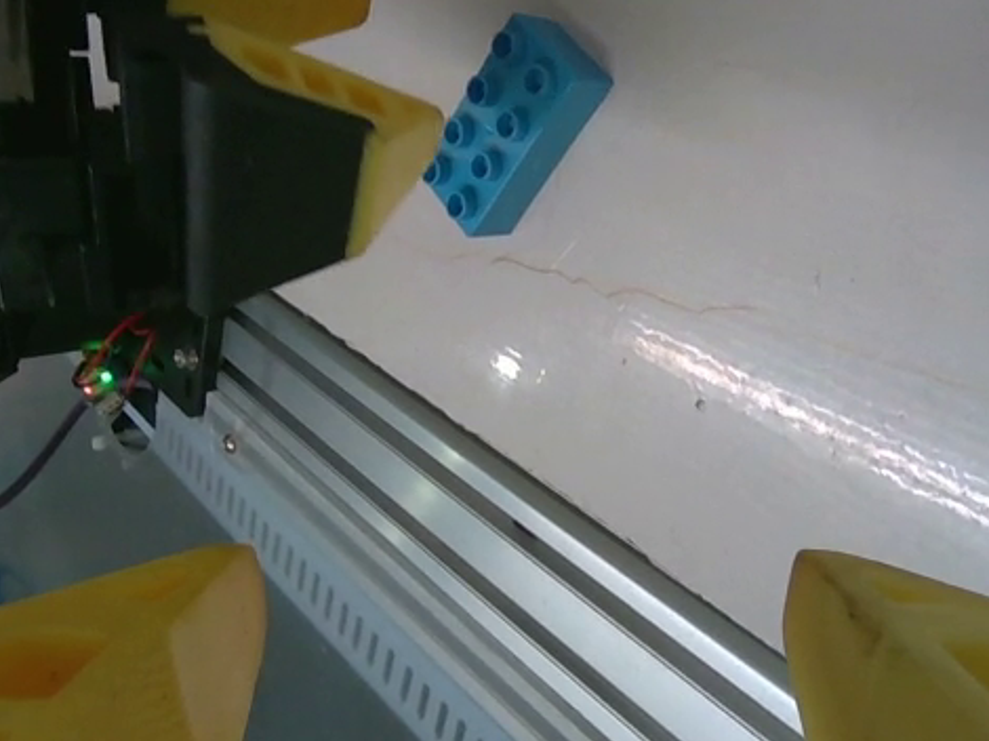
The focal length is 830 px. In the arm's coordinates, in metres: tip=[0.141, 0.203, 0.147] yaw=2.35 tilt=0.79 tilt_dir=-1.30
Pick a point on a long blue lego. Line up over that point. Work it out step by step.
Long blue lego: at (539, 89)
Where the gripper would land: (906, 387)
Error right in the picture ≈ -0.097 m
Error up in the picture ≈ 0.075 m
Picture right, in the arm's axes = (cos(yaw), sin(yaw)) = (cos(2.35), sin(2.35)) = (-0.703, 0.711)
Picture up, in the arm's axes = (-sin(yaw), cos(yaw)) = (-0.711, -0.703)
Move = error right · picture right + error up · picture up = -0.097 · (-0.703, 0.711) + 0.075 · (-0.711, -0.703) = (0.015, -0.122) m
Goal = tip + move = (0.141, 0.203) + (0.015, -0.122) = (0.156, 0.081) m
Distance to move = √(0.015² + (-0.122)²) = 0.123 m
Already lined up (within 0.02 m)? 0.123 ≥ 0.02, so no
